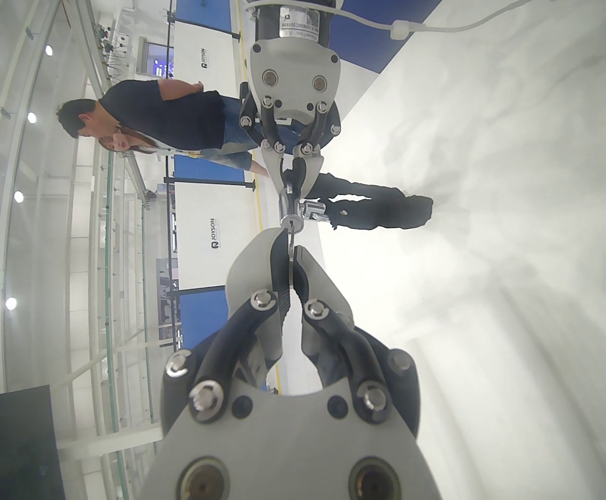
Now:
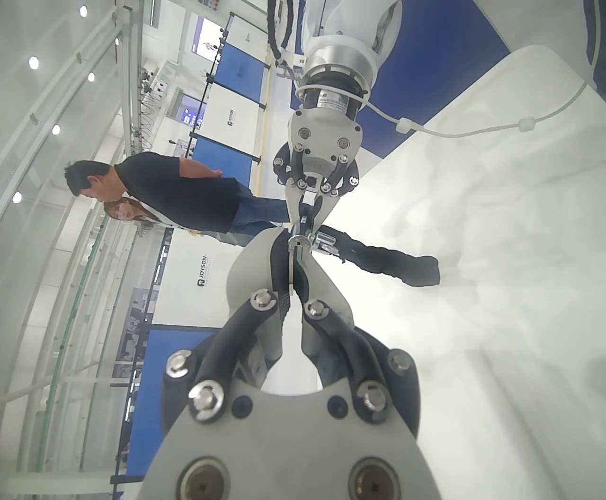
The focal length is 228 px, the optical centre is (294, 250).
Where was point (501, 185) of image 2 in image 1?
[521, 87]
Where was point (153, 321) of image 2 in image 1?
[180, 287]
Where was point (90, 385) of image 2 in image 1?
[142, 350]
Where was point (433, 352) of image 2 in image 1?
[446, 291]
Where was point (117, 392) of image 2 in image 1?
[167, 350]
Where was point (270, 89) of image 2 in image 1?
[240, 14]
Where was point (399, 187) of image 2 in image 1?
[398, 106]
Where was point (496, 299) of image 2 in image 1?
[516, 230]
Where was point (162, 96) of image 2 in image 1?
[127, 51]
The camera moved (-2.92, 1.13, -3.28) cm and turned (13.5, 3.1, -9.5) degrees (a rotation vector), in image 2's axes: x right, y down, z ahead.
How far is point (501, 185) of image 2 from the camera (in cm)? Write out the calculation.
Same point in image 1: (521, 87)
Lens distortion: too large to triangulate
Depth ≈ 29.6 cm
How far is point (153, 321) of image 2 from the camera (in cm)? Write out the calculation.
Same point in image 1: (180, 287)
Lens distortion: small
Without the rotation = (180, 287) rotated by (-13.5, -3.1, 9.5) degrees = (147, 324)
Shift in x = 147 − 153 = -6 px, too small to triangulate
Depth ≈ 251.9 cm
